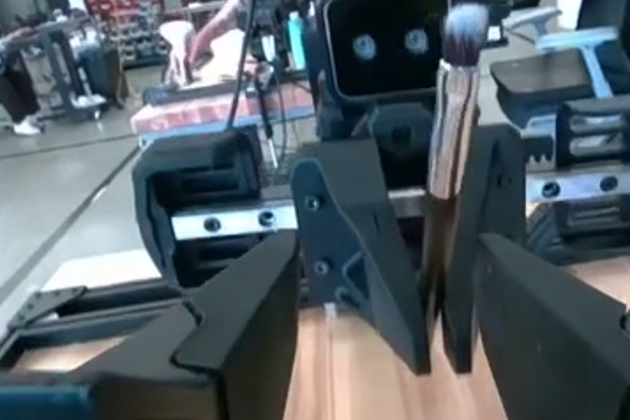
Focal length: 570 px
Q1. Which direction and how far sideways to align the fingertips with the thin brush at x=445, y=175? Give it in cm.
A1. right 1.6

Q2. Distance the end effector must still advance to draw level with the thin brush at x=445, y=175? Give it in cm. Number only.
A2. 3.7

